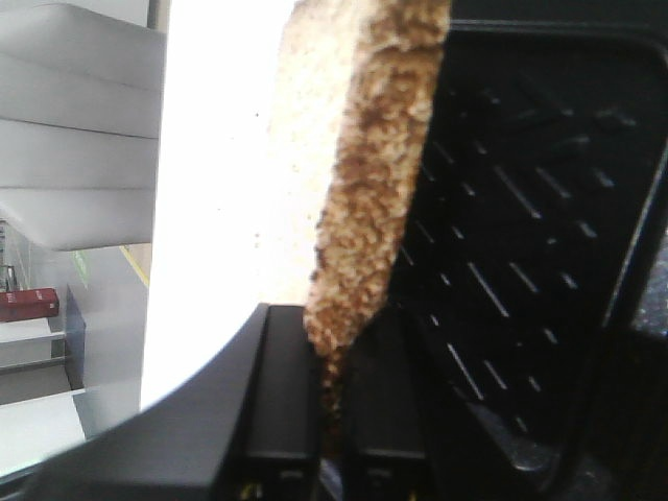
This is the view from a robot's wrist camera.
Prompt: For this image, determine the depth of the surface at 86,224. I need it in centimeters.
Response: Roughly 110.4cm

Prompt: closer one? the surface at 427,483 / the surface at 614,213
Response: The surface at 427,483

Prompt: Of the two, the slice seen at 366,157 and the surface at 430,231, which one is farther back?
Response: The surface at 430,231

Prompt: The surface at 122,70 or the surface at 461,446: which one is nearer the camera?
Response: The surface at 461,446

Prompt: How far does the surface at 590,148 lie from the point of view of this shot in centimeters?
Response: Roughly 11.0cm

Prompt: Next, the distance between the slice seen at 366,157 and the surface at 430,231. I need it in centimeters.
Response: Roughly 6.3cm

